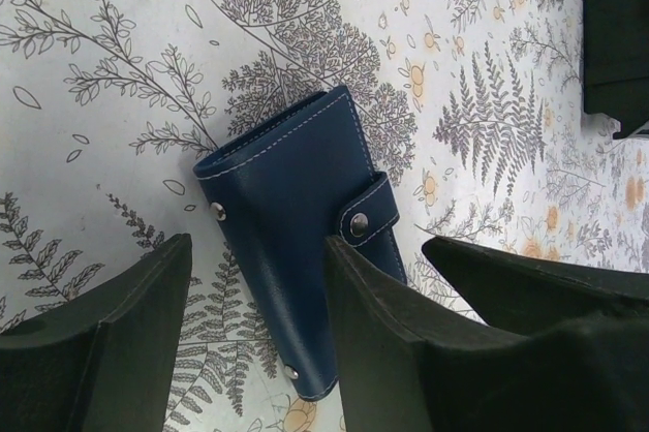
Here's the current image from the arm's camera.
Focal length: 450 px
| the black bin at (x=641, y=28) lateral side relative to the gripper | right |
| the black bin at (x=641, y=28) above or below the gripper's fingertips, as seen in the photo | above |
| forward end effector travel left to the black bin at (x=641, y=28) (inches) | 9.9 |
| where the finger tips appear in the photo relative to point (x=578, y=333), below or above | above |
